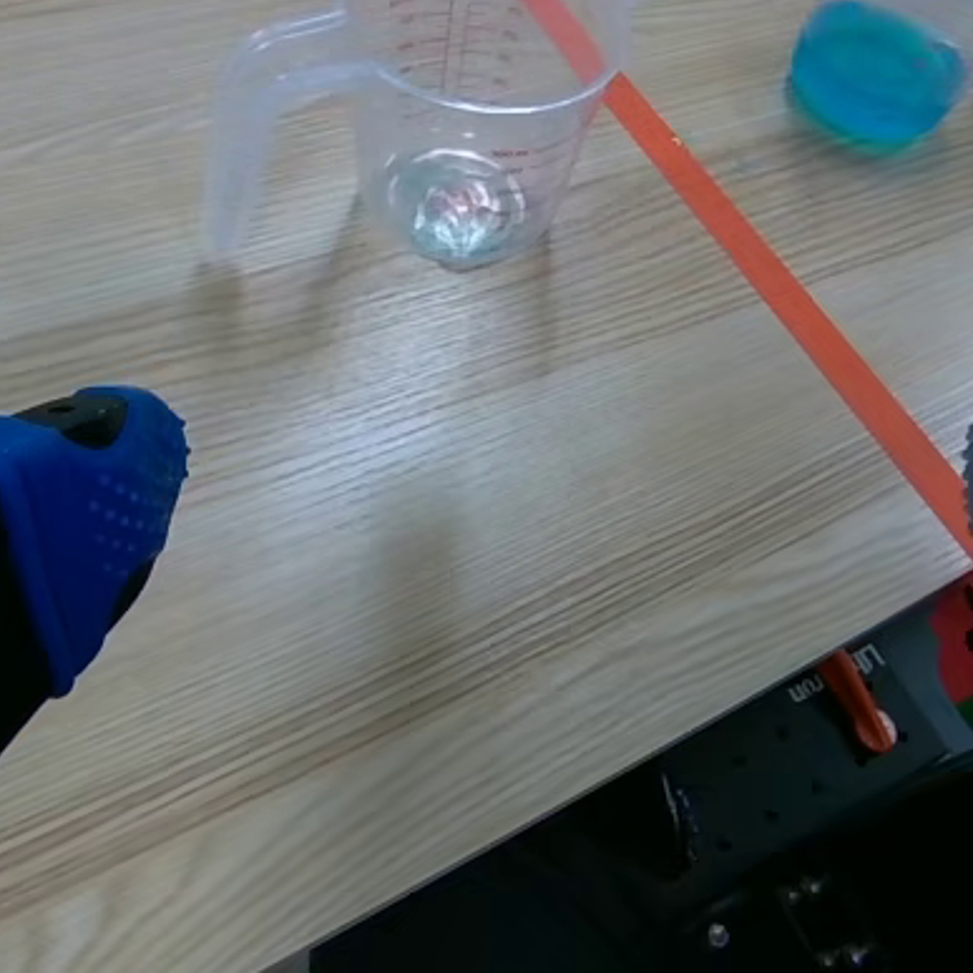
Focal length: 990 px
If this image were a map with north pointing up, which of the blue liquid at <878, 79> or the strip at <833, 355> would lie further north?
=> The blue liquid.
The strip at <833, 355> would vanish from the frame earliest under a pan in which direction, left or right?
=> Left.
